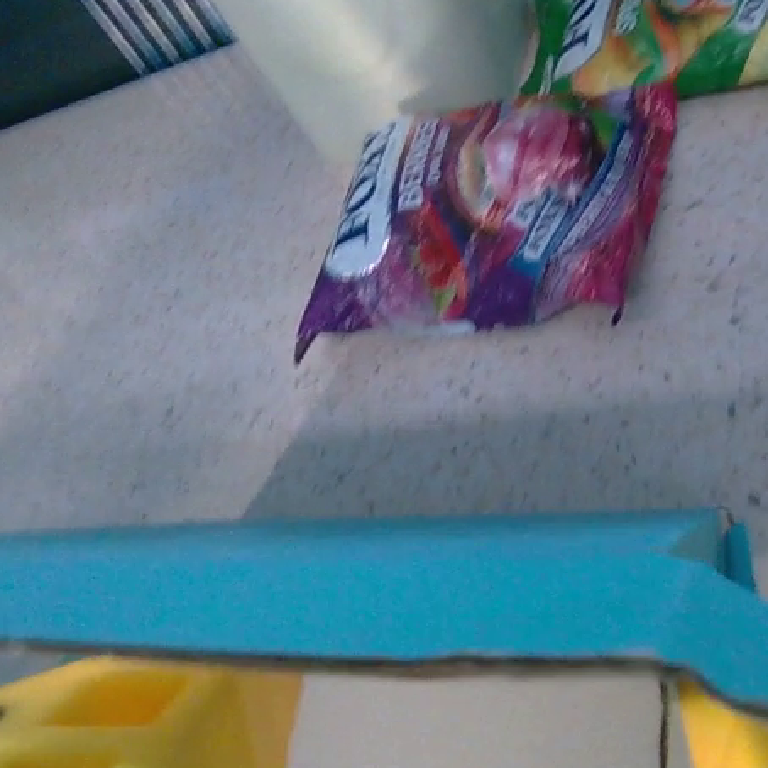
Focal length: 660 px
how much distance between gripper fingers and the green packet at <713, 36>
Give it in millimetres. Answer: 277 millimetres from the fingertips.
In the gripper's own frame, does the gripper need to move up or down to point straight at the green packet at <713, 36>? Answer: Shift up.
